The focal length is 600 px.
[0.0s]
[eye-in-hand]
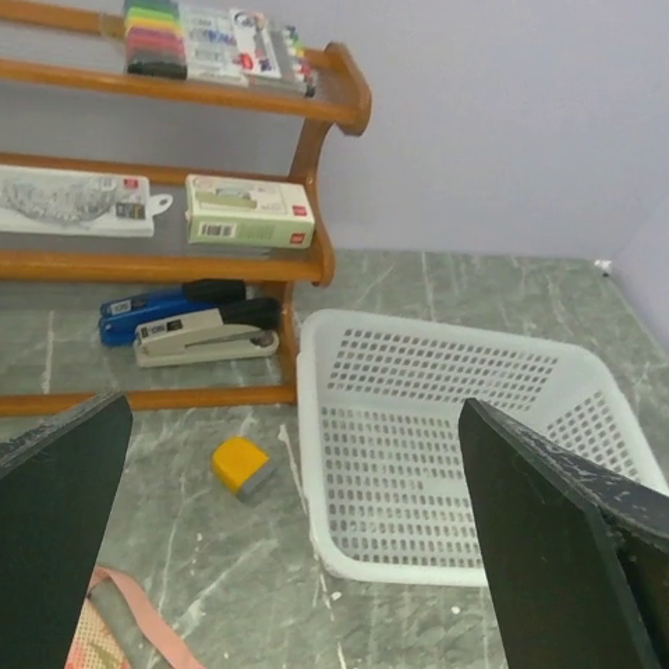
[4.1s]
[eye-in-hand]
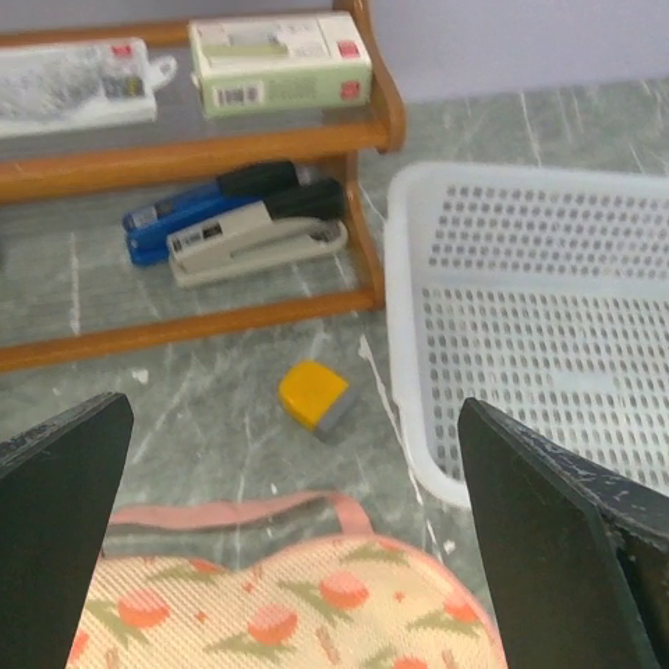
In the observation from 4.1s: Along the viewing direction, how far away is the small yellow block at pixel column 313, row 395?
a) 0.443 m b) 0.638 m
a) 0.443 m
